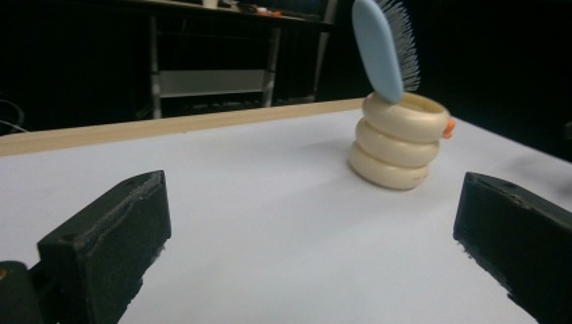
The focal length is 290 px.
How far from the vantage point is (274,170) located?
353mm

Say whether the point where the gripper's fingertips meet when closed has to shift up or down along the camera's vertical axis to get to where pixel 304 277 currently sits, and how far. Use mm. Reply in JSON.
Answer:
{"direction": "down", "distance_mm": 81}

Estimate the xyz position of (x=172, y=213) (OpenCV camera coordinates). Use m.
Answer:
(-0.101, 0.046, 0.257)

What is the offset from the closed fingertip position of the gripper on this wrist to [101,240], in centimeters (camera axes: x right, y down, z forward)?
(-4.7, 0.8, -5.5)

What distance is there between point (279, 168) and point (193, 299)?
194 millimetres

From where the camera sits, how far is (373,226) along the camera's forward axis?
0.294 m

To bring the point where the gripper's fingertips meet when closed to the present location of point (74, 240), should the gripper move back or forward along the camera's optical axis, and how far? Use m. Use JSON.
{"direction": "back", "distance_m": 0.060}

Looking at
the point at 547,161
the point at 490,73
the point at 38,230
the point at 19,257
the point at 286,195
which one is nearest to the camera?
the point at 19,257

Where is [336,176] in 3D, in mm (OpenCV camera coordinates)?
(63, 17, 367)

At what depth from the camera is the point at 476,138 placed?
1.926ft

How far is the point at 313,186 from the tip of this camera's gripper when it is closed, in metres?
0.225

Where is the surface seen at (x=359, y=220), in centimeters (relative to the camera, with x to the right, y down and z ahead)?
(7.5, 6.0, 29.9)

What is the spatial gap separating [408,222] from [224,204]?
0.630 feet

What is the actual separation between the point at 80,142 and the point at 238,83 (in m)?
1.556

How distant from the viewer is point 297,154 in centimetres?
39.9

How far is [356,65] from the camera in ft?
5.241

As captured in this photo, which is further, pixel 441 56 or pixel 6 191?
pixel 441 56

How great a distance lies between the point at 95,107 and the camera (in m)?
1.303

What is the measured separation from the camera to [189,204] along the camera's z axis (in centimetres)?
27.2

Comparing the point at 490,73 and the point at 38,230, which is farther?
the point at 490,73

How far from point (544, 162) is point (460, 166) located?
0.699ft

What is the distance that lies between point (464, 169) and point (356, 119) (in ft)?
0.662

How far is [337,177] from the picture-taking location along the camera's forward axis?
366 mm

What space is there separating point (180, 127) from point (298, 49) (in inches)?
83.43

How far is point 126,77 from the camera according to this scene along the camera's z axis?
1264 millimetres

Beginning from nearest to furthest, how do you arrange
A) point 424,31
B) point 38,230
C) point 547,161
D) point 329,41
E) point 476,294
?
point 38,230 → point 476,294 → point 547,161 → point 424,31 → point 329,41

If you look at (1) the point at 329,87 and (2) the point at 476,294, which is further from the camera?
(1) the point at 329,87
